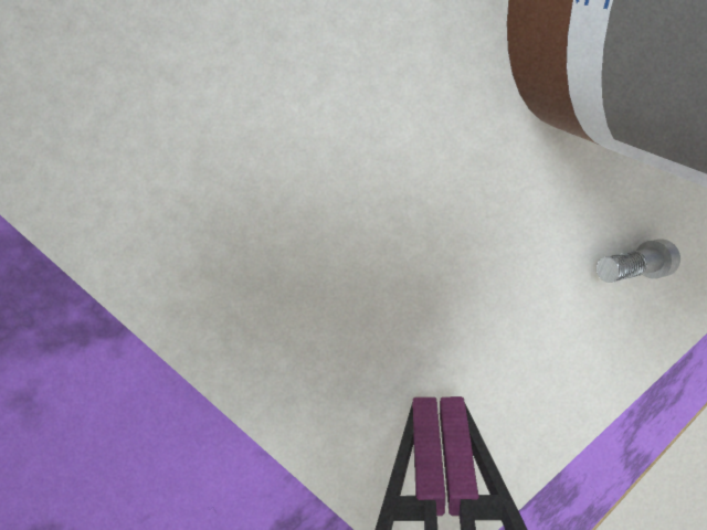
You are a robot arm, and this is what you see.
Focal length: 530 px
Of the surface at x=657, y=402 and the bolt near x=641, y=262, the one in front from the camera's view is the bolt near x=641, y=262.
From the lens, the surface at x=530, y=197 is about 12.7 cm away.
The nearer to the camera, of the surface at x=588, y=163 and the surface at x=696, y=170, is the surface at x=696, y=170.
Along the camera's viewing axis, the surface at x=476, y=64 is 9.9 cm out.
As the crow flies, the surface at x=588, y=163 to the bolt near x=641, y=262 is 4.2 cm.
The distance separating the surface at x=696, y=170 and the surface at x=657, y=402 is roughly 22.4 cm.
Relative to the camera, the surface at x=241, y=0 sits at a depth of 7.4 cm.
